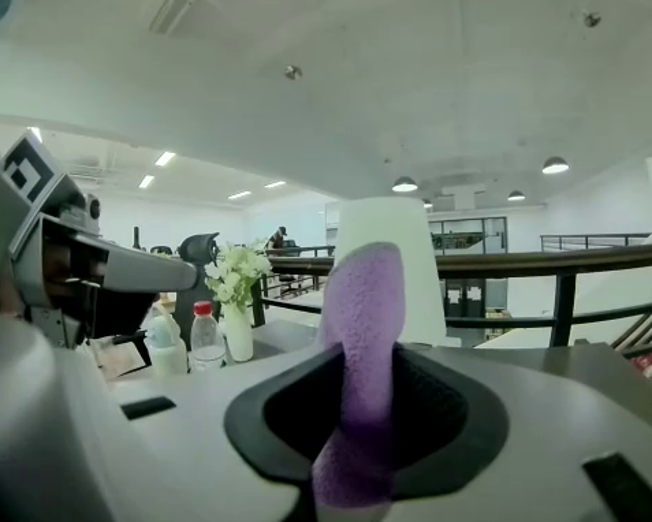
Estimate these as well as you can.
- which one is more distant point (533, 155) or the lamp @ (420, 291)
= point (533, 155)
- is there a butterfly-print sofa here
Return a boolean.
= false
